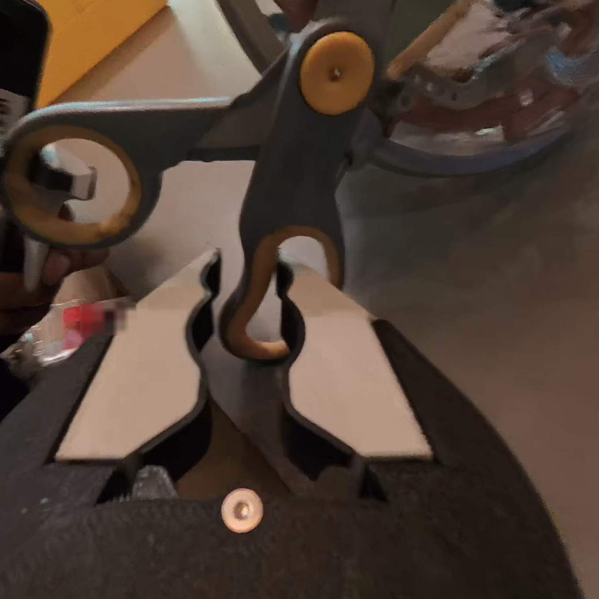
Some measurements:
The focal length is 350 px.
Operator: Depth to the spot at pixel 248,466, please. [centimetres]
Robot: about 13.6 cm
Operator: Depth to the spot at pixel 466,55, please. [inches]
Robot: about 4.2 in
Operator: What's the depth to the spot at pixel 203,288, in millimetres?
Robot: about 104 mm
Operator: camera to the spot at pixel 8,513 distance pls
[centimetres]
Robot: about 5.1 cm
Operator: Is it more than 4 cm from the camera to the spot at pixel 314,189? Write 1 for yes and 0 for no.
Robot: 1
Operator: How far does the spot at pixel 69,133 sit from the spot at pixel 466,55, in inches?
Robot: about 4.4 in
